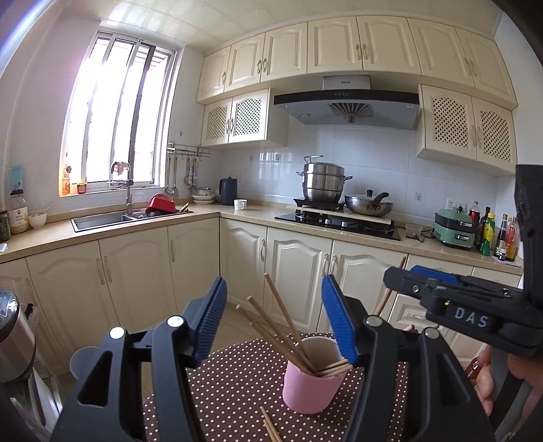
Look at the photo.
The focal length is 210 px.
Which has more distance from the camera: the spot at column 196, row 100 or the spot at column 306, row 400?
the spot at column 196, row 100
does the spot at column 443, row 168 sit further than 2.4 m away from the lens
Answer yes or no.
no
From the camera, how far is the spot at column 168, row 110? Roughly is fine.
approximately 1.5 m
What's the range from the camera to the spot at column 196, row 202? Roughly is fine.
approximately 1.8 m
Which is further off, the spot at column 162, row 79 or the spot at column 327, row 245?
the spot at column 162, row 79
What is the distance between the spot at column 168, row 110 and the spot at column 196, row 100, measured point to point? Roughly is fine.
approximately 0.3 m
